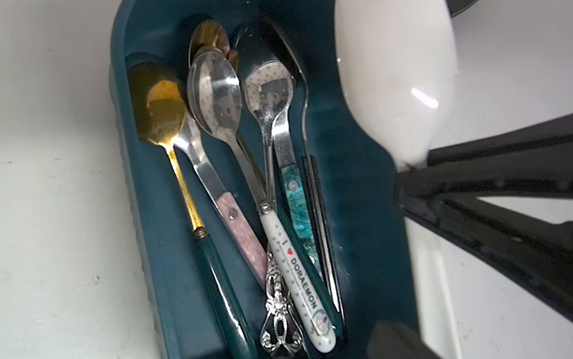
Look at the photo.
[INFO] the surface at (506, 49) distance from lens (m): 0.46
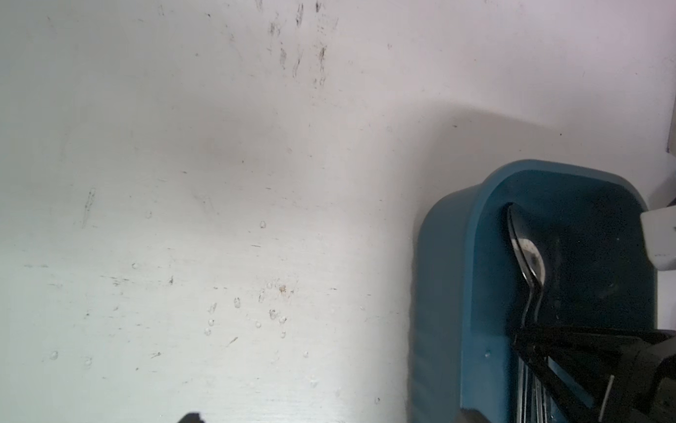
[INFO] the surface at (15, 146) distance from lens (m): 0.16
